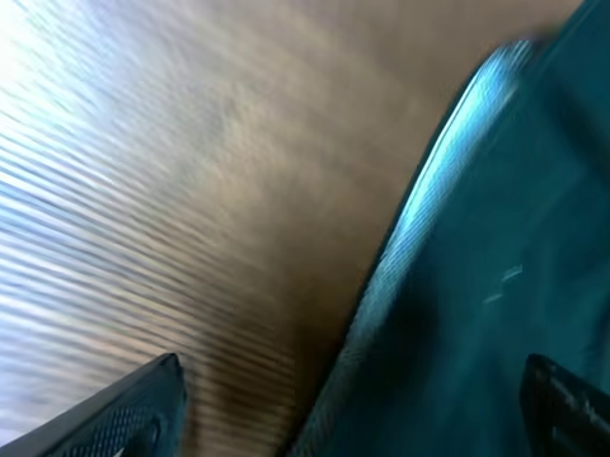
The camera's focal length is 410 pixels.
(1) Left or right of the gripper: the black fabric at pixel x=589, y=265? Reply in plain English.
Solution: Right.
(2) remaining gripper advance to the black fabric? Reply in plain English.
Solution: It's 43mm.
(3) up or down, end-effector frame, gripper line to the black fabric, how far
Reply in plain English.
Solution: Shift 4mm up to line up.
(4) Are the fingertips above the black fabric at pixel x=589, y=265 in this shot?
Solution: No.
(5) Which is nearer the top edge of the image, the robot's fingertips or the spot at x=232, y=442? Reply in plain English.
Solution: The robot's fingertips are closer to the top edge than the spot at x=232, y=442.
